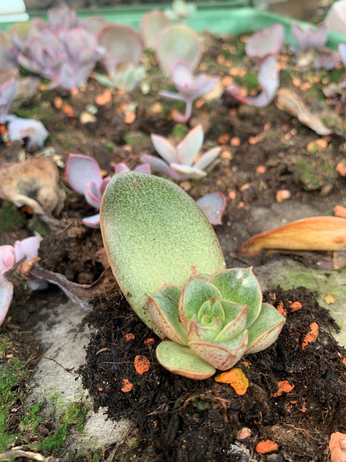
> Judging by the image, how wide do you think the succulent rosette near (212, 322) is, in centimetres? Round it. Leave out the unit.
3
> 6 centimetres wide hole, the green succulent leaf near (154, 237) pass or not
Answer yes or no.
yes
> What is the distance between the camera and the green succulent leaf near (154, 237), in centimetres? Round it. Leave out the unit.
12
